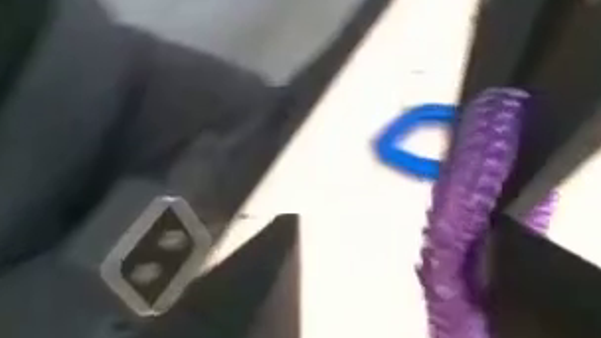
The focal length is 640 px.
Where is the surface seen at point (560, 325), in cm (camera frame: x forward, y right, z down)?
(7.5, 3.1, 1.8)

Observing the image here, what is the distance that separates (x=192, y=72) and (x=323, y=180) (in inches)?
15.67

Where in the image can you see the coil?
[473,236]

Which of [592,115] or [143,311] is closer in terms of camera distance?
[592,115]

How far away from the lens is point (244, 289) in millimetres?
77

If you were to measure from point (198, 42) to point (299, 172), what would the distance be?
1440mm

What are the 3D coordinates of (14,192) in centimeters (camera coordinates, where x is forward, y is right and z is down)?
(56.6, -24.3, 1.9)

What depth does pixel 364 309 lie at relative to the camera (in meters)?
0.284

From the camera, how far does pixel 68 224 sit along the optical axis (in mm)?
619

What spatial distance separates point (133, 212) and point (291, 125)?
0.113 m

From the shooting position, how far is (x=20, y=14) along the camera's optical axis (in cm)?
57.2

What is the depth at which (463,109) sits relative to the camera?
0.388 feet

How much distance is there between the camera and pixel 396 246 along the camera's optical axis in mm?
299

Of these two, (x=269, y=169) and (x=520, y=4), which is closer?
(x=520, y=4)

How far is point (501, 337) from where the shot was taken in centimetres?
9.4

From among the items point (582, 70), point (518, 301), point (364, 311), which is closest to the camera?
point (518, 301)

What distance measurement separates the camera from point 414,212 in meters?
0.307

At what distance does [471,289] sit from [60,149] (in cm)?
53.8
